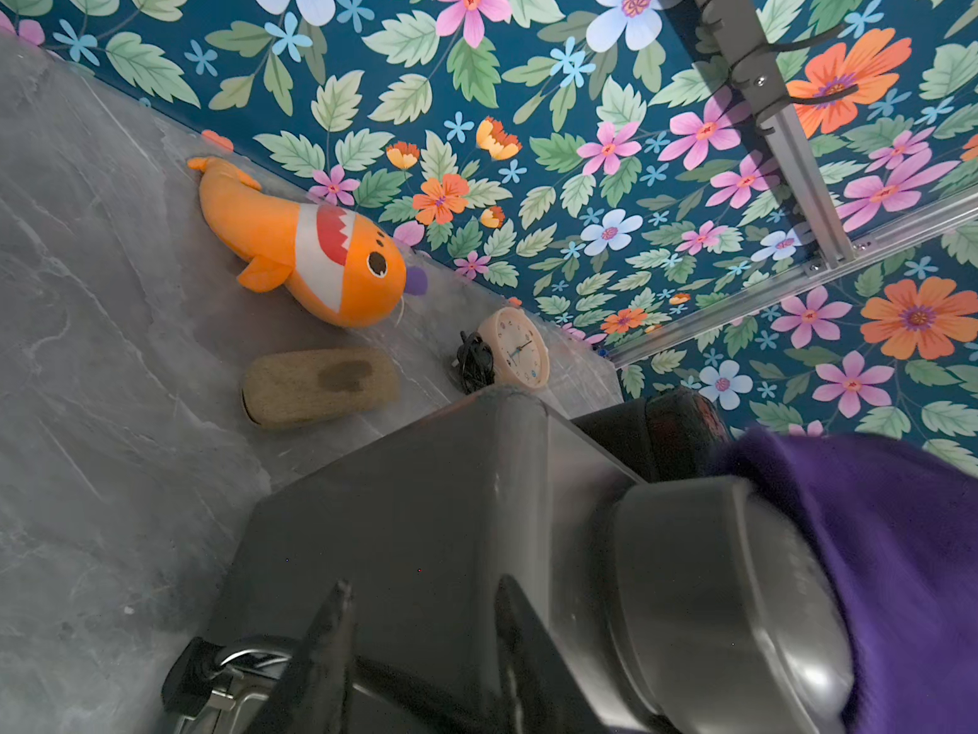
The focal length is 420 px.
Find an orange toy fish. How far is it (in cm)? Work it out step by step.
Pixel: (312, 249)
Edge pixels: (202, 209), (403, 293)
Span in pixels = √((403 − 202)² + (293 − 209)²) = 218 px
Actual span ≈ 19.3 cm
Distance = focal length × actual span ÷ span in pixels = 420 × 19.3 ÷ 218 = 37.2 cm
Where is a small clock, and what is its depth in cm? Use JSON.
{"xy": [510, 333], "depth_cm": 63.1}
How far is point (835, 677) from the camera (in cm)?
11.1
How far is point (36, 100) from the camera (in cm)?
34.7
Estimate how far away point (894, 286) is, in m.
0.66
